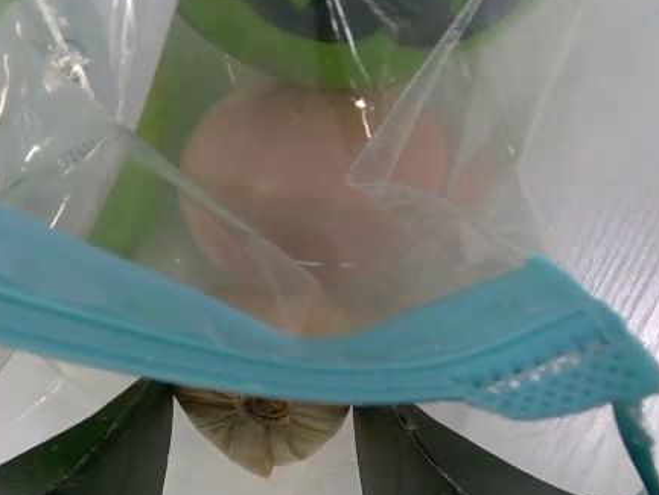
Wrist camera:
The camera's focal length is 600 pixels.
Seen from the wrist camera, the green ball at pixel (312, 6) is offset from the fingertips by 1.3cm to the right.
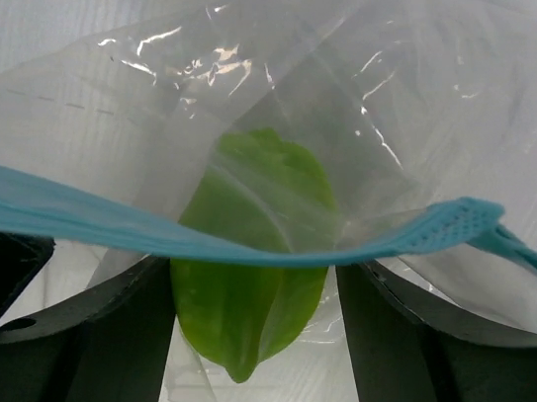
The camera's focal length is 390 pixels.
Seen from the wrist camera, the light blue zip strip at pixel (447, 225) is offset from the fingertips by 7.3cm to the right.
